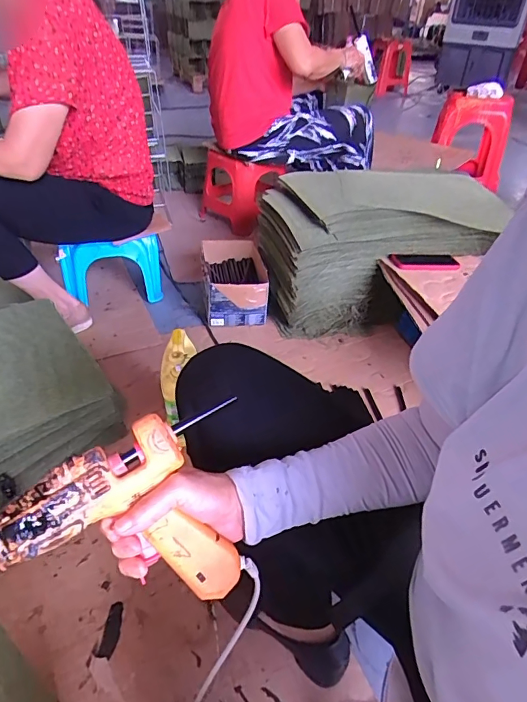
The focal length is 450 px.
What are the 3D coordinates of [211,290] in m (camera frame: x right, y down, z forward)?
(-0.143, -0.166, 1.237)

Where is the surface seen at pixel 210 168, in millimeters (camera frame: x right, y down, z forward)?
(-217, -747, 1858)

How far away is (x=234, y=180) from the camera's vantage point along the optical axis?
1.74 meters

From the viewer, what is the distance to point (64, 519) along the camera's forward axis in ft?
1.14

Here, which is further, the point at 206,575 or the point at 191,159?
the point at 191,159

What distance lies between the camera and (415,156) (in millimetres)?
1924

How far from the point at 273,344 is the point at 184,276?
0.58 m

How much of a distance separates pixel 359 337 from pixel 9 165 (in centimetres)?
94.4

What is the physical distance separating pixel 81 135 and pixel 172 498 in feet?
3.13

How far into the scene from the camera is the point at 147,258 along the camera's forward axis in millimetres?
1347

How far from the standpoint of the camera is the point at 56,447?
875 millimetres

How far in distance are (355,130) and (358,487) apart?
1424mm

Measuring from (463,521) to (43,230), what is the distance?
111.8 cm

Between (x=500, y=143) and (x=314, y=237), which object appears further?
(x=500, y=143)

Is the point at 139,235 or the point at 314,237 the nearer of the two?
the point at 314,237

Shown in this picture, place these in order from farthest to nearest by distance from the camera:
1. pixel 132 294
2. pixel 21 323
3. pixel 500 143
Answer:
pixel 500 143, pixel 132 294, pixel 21 323

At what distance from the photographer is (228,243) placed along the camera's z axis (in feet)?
4.68

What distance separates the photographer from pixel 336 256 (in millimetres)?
1155

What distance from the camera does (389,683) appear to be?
486mm

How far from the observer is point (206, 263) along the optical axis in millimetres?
1417

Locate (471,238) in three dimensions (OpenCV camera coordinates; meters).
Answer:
(0.566, -0.307, 1.235)

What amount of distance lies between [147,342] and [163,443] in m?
0.88

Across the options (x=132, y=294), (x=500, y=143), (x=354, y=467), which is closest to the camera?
(x=354, y=467)
